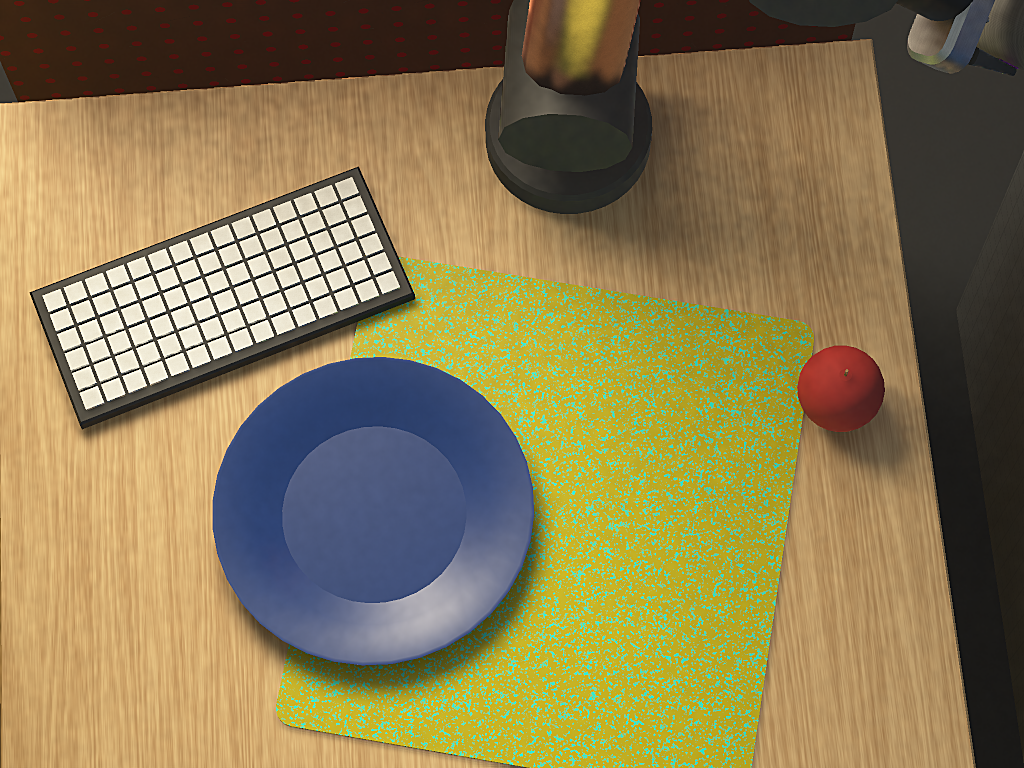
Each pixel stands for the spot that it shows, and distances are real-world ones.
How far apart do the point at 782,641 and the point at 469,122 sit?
1.749 ft

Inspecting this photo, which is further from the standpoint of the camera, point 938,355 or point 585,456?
point 938,355

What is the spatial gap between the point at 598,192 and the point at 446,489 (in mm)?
288

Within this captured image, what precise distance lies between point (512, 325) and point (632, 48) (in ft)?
0.84

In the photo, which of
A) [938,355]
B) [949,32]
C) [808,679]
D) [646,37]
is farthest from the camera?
[938,355]

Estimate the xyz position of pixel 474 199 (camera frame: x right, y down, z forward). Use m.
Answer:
(-0.032, -0.160, 2.162)

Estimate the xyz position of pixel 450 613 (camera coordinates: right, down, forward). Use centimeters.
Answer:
(-5.0, 18.6, 201.9)

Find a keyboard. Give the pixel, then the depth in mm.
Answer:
(221,297), 2112 mm

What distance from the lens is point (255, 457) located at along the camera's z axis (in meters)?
2.06

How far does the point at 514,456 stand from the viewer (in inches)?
81.03

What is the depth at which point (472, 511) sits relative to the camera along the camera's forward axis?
2057mm

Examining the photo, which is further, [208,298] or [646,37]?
[646,37]

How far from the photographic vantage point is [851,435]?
6.840 ft

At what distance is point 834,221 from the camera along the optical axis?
2.15m

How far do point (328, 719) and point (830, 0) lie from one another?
70.0 centimetres

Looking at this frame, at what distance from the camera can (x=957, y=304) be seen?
2.89 m

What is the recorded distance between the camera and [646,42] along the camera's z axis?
2.36 meters

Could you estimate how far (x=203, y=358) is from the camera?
6.867 ft
